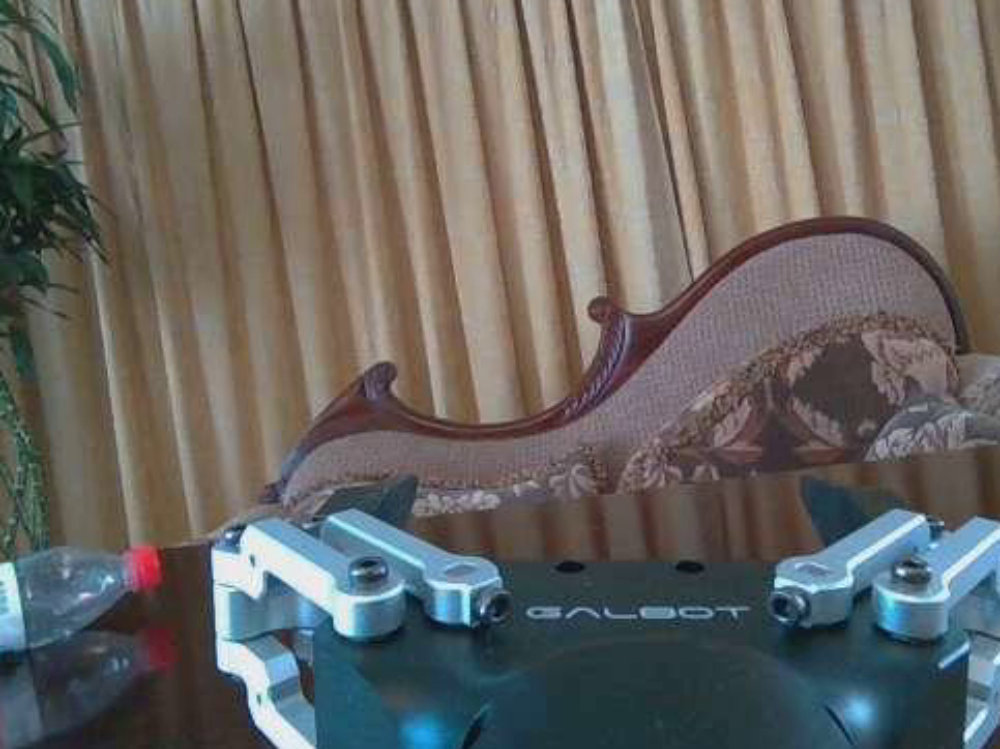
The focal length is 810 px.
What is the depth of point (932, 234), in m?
2.35
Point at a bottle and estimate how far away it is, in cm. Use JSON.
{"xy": [30, 603], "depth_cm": 55.2}
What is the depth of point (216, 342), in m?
2.57
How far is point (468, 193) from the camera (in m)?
2.47
